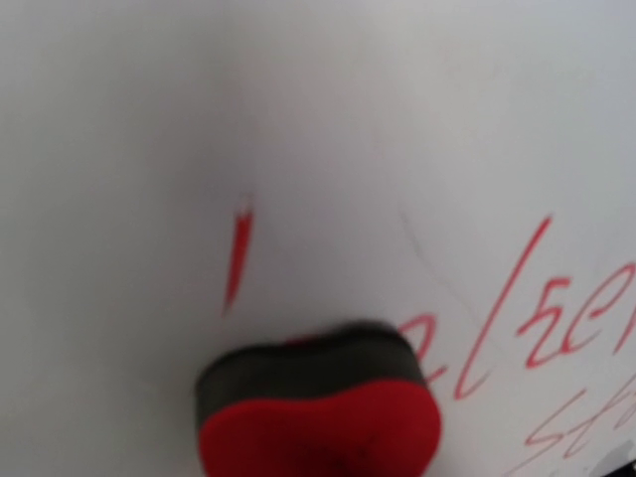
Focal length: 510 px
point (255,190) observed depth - 6.8 cm
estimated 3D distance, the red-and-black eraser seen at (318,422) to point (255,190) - 3.4 cm
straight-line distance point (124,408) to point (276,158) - 5.2 cm
